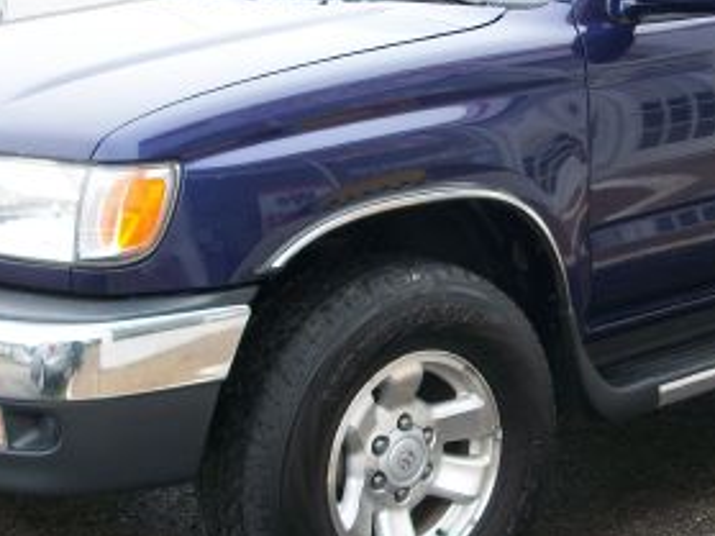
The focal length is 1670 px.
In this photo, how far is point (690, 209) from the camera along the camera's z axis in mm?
4238

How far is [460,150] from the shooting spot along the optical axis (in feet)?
12.2

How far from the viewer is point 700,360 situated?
4.33 meters

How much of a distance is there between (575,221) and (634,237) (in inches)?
9.2

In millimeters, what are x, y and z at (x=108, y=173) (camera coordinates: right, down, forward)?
(-486, -186, 3323)

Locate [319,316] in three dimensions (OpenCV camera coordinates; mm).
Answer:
(-80, 103, 3542)

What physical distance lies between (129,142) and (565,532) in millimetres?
1777

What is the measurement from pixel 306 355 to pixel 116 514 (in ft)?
4.44

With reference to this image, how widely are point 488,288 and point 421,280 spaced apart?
198mm

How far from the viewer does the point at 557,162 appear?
12.8ft

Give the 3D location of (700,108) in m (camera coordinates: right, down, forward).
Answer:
(0.87, -0.41, 4.22)

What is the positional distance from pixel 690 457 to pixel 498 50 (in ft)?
5.67

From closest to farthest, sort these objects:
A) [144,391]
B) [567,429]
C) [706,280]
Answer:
1. [144,391]
2. [706,280]
3. [567,429]

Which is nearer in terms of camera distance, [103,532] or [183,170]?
[183,170]

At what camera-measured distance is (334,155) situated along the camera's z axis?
3508mm

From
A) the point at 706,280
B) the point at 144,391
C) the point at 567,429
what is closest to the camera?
the point at 144,391

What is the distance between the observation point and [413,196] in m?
3.65

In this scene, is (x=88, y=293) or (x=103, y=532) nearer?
(x=88, y=293)

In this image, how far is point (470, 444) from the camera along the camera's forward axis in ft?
12.8

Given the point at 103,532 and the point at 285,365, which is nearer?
the point at 285,365

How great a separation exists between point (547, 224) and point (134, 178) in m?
1.05

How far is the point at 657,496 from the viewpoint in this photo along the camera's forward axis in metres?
4.70

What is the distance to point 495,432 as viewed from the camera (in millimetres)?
3893
